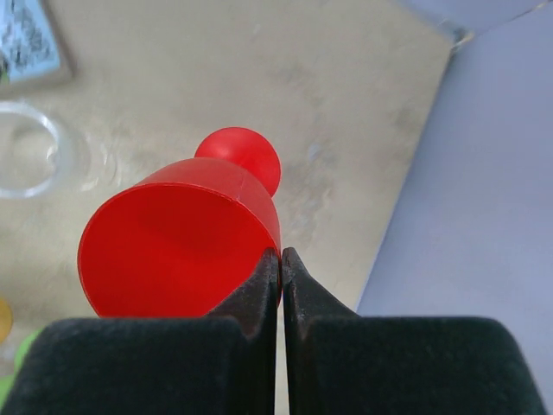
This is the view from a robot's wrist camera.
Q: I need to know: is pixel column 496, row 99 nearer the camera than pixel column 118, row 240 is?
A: no
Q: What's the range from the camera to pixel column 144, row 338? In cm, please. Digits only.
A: 3.3
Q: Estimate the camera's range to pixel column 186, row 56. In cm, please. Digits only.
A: 41.3
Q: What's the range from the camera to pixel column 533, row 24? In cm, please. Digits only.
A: 45.4
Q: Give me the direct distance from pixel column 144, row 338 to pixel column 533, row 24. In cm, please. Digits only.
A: 61.0
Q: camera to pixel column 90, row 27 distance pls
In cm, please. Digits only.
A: 37.9
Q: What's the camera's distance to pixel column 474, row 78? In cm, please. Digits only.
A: 51.3
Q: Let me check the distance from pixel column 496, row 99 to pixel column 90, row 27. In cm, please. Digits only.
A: 52.1
